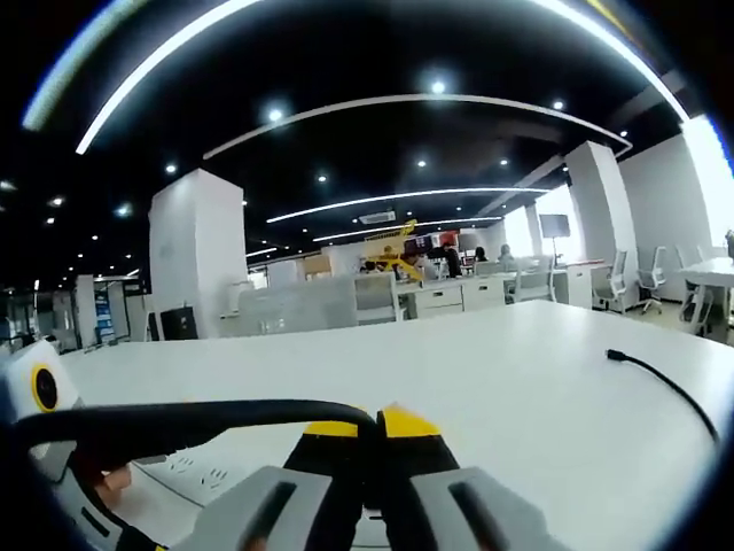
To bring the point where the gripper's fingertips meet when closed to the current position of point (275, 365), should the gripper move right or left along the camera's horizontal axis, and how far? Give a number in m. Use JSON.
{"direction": "left", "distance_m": 0.192}

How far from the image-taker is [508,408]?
18.7cm

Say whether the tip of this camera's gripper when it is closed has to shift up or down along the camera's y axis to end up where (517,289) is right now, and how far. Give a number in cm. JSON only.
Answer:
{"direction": "up", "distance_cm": 7.9}

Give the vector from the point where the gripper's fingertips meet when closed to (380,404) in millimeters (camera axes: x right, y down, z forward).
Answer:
(0, 68, 121)

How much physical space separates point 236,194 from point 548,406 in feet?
12.506

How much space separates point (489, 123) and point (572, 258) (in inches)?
148.07

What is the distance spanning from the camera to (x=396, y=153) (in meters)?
3.448

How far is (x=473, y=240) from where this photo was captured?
4815 mm

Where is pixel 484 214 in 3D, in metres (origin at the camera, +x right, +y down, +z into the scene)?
(2.760, -1.894, 5.204)

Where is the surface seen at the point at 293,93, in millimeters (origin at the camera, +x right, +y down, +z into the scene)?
(-811, -2087, 1814)

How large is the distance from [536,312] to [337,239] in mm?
5045

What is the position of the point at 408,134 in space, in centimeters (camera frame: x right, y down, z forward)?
(55.1, -225.8, 292.5)

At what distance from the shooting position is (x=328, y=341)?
592 mm

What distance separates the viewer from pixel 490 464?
12.4 cm

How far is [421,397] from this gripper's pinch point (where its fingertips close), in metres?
0.146

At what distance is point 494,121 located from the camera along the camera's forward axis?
2.410 m

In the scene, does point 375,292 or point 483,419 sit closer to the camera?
point 483,419

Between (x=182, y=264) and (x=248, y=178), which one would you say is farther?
(x=248, y=178)

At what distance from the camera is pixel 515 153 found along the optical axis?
3234 millimetres

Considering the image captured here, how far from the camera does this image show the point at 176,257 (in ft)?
7.072

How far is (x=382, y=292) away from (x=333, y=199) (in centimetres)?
362.2

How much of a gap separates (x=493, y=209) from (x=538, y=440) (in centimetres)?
618.6

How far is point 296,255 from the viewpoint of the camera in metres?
5.314

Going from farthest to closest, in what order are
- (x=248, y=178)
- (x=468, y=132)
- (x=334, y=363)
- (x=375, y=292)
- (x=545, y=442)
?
(x=248, y=178), (x=468, y=132), (x=375, y=292), (x=334, y=363), (x=545, y=442)

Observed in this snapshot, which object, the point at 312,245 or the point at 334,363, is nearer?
the point at 334,363

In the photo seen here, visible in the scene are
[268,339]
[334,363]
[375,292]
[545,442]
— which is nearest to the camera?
[545,442]

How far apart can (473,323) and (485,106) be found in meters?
3.110
